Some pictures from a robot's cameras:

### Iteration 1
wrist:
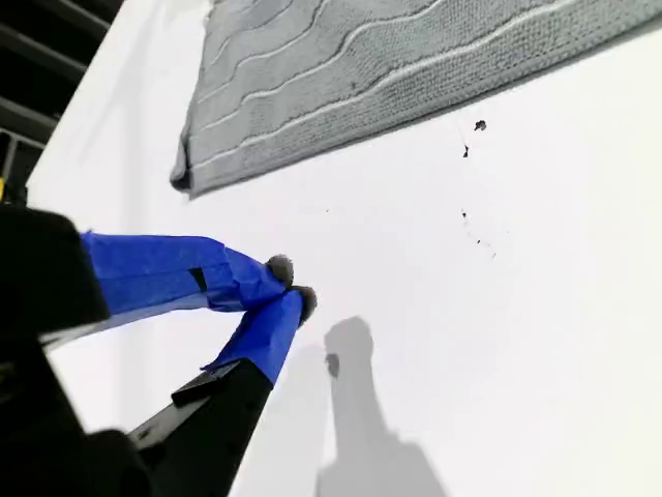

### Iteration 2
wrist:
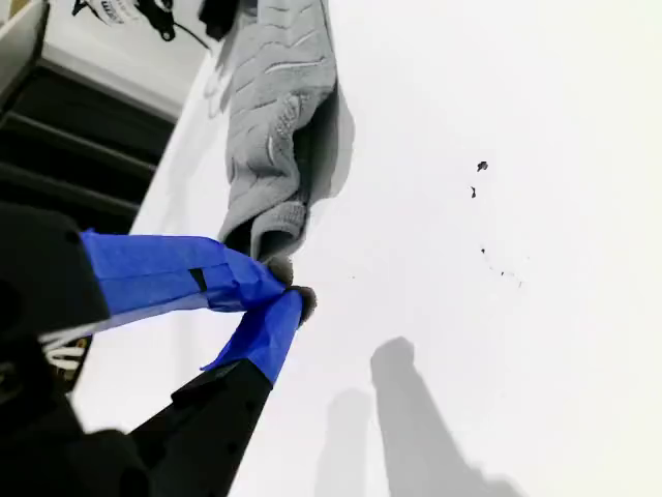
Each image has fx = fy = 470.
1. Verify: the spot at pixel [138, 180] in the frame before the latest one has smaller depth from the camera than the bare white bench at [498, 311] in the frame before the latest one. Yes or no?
no
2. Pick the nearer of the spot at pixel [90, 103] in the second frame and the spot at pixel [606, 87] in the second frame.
spot at pixel [606, 87] in the second frame
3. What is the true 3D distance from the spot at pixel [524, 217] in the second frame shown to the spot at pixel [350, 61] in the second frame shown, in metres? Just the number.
0.166
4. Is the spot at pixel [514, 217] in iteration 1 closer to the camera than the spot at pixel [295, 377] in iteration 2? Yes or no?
yes
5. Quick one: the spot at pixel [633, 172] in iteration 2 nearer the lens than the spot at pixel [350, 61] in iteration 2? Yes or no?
yes
